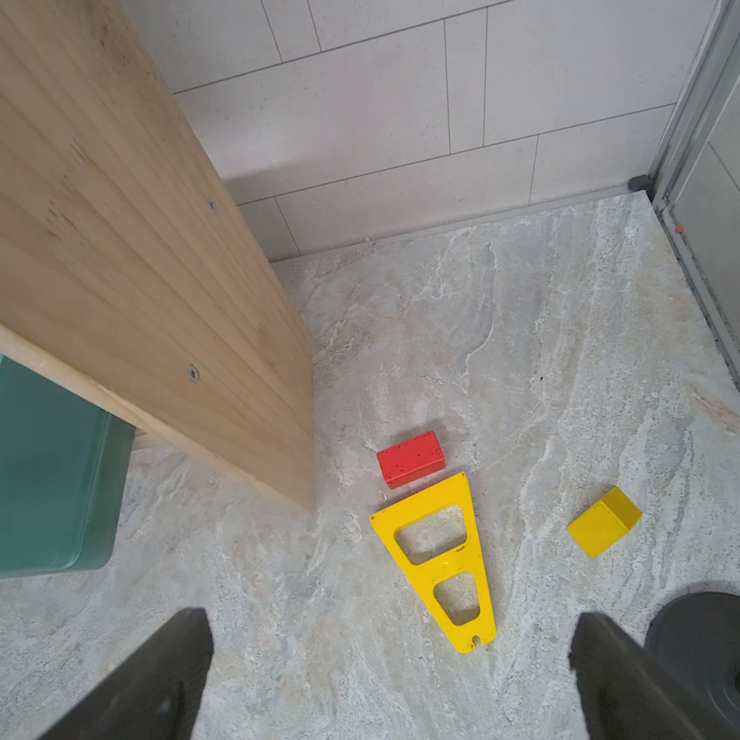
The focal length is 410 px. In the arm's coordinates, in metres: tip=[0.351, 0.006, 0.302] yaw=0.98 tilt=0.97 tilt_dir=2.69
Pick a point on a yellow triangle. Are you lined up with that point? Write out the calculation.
Yellow triangle: pixel (474, 563)
Spot straight below the gripper: (456, 632)
Error right in the image ~ 0.019 m
Error up in the image ~ 0.047 m
Image right, in the arm's axes = (cos(yaw), sin(yaw)) = (cos(0.98), sin(0.98)) = (0.557, 0.830)
Image up, in the arm's axes = (-sin(yaw), cos(yaw)) = (-0.830, 0.557)
Move = error right * image right + error up * image up = 0.019 * (0.557, 0.830) + 0.047 * (-0.830, 0.557) = (-0.028, 0.042) m
New position = tip + move = (0.351, 0.006) + (-0.028, 0.042) = (0.323, 0.048) m
Length of the move = sqrt((-0.028)**2 + 0.042**2) = 0.050 m
Lined up (within 0.02 m)? 0.050 >= 0.02, so no
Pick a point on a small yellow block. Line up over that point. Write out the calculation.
Small yellow block: pixel (604, 521)
Spot straight below the gripper: (456, 632)
Error right in the image ~ 0.127 m
Error up in the image ~ 0.075 m
Image right, in the arm's axes = (cos(yaw), sin(yaw)) = (cos(0.98), sin(0.98)) = (0.557, 0.830)
Image up, in the arm's axes = (-sin(yaw), cos(yaw)) = (-0.830, 0.557)
Move = error right * image right + error up * image up = 0.127 * (0.557, 0.830) + 0.075 * (-0.830, 0.557) = (0.008, 0.147) m
New position = tip + move = (0.351, 0.006) + (0.008, 0.147) = (0.359, 0.153) m
Length of the move = sqrt(0.008**2 + 0.147**2) = 0.147 m
Lined up already (within 0.02 m)? 0.147 >= 0.02, so no
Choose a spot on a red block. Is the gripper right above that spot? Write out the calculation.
Red block: pixel (409, 459)
Spot straight below the gripper: (456, 632)
Error right in the image ~ -0.033 m
Error up in the image ~ 0.131 m
Image right, in the arm's axes = (cos(yaw), sin(yaw)) = (cos(0.98), sin(0.98)) = (0.557, 0.830)
Image up, in the arm's axes = (-sin(yaw), cos(yaw)) = (-0.830, 0.557)
Move = error right * image right + error up * image up = -0.033 * (0.557, 0.830) + 0.131 * (-0.830, 0.557) = (-0.127, 0.046) m
New position = tip + move = (0.351, 0.006) + (-0.127, 0.046) = (0.224, 0.052) m
Length of the move = sqrt((-0.127)**2 + 0.046**2) = 0.135 m
Lined up (within 0.02 m)? 0.135 >= 0.02, so no
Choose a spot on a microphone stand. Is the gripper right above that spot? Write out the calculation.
Microphone stand: pixel (731, 654)
Spot straight below the gripper: (456, 632)
Error right in the image ~ 0.195 m
Error up in the image ~ -0.011 m
Image right, in the arm's axes = (cos(yaw), sin(yaw)) = (cos(0.98), sin(0.98)) = (0.557, 0.830)
Image up, in the arm's axes = (-sin(yaw), cos(yaw)) = (-0.830, 0.557)
Move = error right * image right + error up * image up = 0.195 * (0.557, 0.830) + (-0.011) * (-0.830, 0.557) = (0.118, 0.156) m
New position = tip + move = (0.351, 0.006) + (0.118, 0.156) = (0.469, 0.162) m
Length of the move = sqrt(0.118**2 + 0.156**2) = 0.196 m
Lined up (within 0.02 m)? 0.196 >= 0.02, so no
